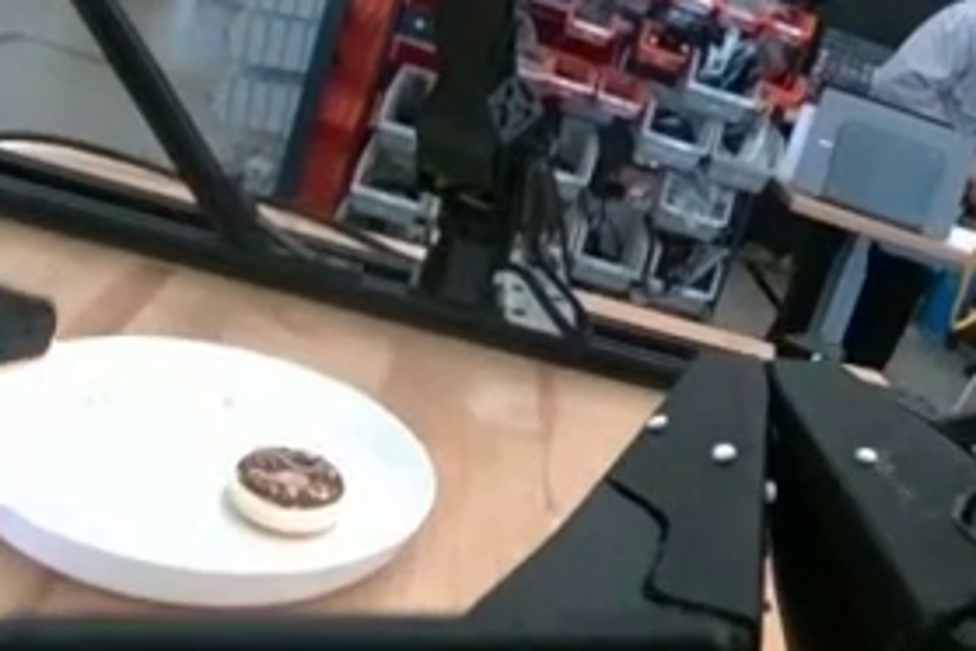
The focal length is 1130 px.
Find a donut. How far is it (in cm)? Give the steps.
Position in the image: (288, 491)
Edge pixels: (229, 491), (344, 491)
Span in the image = 344 - 229 = 115 px
Actual span ≈ 4.6 cm
Distance = focal length × actual span / span in the image = 1130 × 4.6 / 115 = 45.2 cm
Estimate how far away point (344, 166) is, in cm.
247.1
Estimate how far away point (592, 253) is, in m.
2.352
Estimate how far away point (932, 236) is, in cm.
227.5
